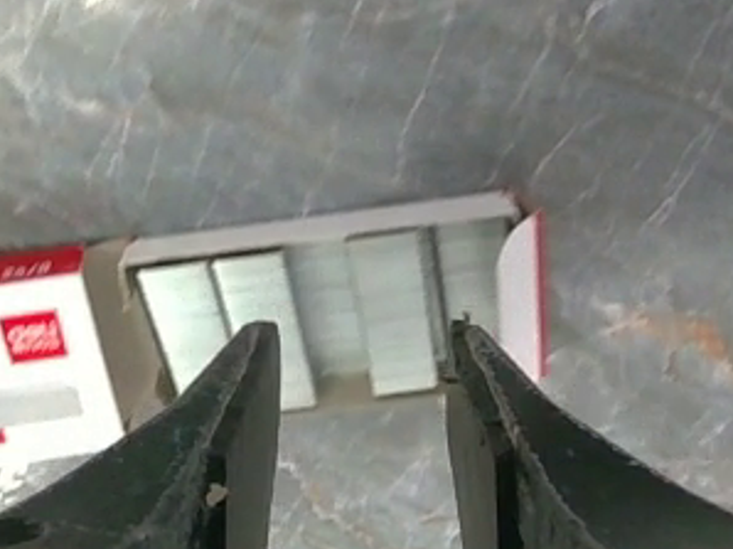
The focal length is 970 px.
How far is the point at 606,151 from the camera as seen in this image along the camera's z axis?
0.164 meters

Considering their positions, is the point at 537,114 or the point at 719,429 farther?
the point at 719,429

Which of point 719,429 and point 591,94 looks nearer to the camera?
point 591,94

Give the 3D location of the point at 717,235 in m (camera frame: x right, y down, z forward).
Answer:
(0.064, -0.007, 0.175)

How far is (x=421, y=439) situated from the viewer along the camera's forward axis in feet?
0.665

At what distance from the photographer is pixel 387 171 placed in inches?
6.46

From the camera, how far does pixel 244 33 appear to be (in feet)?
0.487

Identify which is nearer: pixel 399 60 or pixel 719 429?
pixel 399 60

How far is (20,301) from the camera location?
161mm

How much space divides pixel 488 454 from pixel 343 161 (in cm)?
6.2

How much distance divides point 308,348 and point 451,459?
0.037 metres

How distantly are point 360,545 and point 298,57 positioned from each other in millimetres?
120

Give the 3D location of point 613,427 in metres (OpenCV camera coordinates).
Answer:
(0.052, 0.032, 0.202)

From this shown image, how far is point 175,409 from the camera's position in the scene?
4.35 inches

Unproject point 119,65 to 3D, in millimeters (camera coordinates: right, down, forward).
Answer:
(-39, -33, 151)

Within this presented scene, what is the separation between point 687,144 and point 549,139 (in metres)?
0.024

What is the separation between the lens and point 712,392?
7.79 inches

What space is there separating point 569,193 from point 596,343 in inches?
1.41

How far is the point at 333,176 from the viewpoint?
164 millimetres

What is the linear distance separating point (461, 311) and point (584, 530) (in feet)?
0.327

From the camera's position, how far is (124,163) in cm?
16.1
